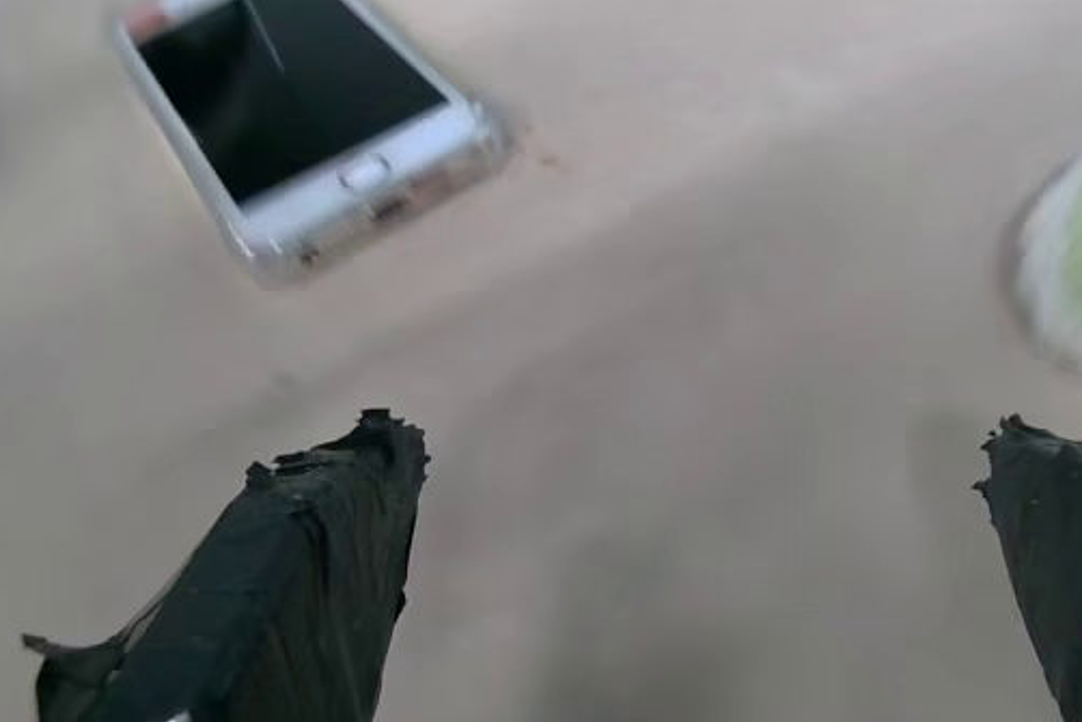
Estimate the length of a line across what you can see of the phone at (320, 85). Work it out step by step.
Real span ≈ 5.8 cm
Edges: (184, 164), (403, 38)
Apparent span = √((403 - 184)² + (164 - 38)²) = 253 px
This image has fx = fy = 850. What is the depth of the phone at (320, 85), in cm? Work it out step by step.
Depth = focal length × real span / apparent span = 850 × 5.8 / 253 = 19.5 cm
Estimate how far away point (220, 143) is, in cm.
18.9
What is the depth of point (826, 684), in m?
0.10
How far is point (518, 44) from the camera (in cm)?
20.2
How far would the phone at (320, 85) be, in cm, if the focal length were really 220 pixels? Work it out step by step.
Depth = focal length × real span / apparent span = 220 × 5.8 / 253 = 5.0 cm
